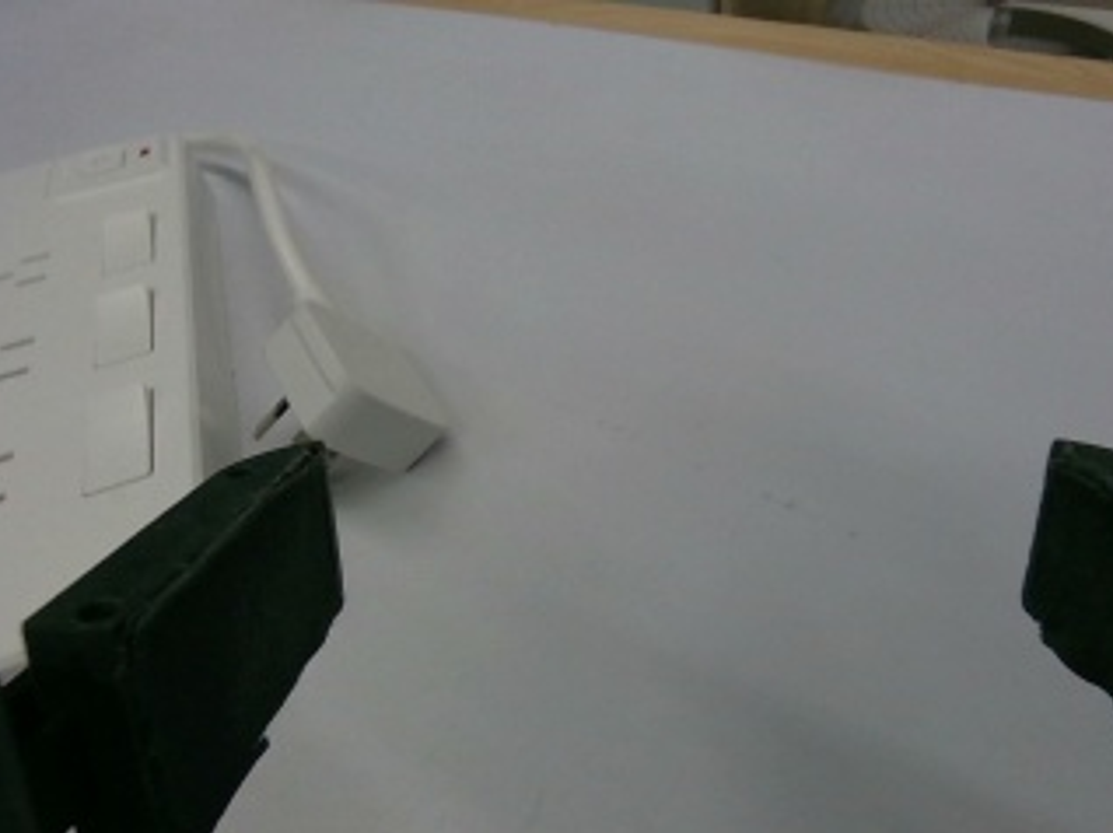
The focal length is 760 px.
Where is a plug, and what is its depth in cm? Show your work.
Location: (362, 400)
Edges: (266, 363), (439, 408)
Apparent size = √((439 - 266)² + (408 - 363)²) = 179 px
Physical size ≈ 4.0 cm
Distance = focal length · physical size / apparent size = 760 · 4.0 / 179 = 17.0 cm
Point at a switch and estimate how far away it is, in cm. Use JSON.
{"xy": [117, 411], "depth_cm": 17.3}
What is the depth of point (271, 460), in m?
0.085
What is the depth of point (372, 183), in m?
0.289
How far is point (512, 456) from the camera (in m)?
0.188
